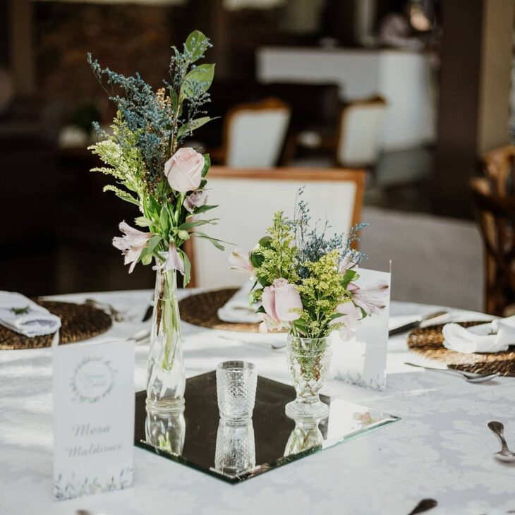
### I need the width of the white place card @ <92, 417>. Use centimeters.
9.7

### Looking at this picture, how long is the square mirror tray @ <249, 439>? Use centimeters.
36.6

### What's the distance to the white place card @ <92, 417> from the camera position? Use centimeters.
167.6

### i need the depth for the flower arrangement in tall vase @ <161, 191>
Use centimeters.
188.7

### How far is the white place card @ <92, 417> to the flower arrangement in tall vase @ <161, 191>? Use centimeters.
36.4

